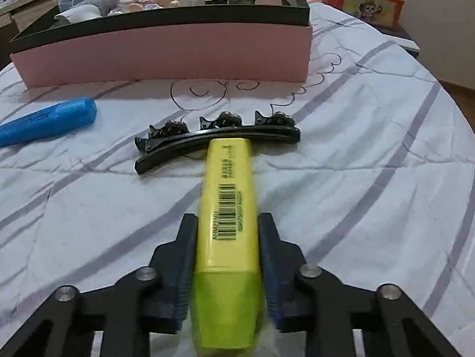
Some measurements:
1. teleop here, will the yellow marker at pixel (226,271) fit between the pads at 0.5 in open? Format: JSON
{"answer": false}
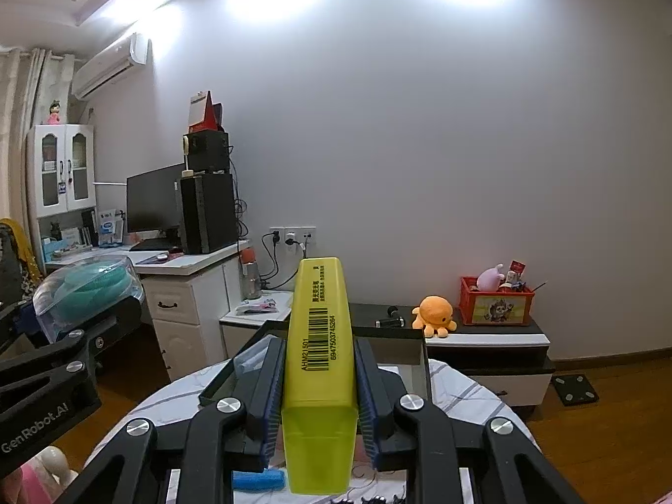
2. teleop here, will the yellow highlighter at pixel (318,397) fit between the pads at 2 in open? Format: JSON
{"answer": true}
